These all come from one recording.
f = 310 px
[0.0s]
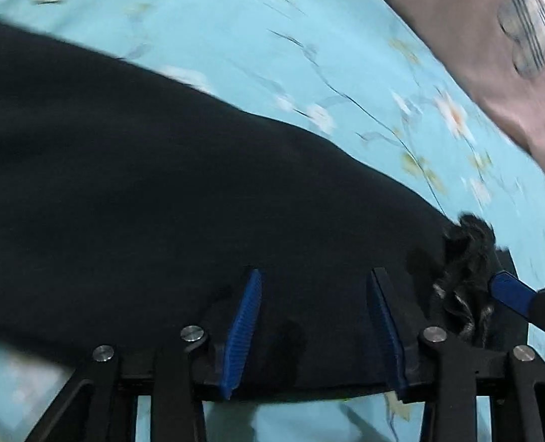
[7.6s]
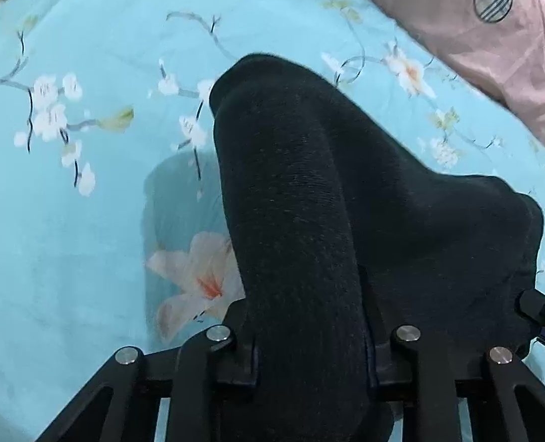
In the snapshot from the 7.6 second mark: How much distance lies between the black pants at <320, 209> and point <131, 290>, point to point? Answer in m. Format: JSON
{"answer_m": 0.099}
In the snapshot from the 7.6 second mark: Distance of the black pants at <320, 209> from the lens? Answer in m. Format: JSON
{"answer_m": 0.094}
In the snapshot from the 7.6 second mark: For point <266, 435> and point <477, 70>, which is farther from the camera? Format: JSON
{"answer": "point <477, 70>"}
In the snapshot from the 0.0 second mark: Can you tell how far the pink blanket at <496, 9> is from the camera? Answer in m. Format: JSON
{"answer_m": 0.363}
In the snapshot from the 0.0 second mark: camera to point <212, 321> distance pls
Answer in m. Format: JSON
{"answer_m": 0.088}
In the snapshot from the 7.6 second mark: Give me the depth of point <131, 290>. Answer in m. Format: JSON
{"answer_m": 0.134}
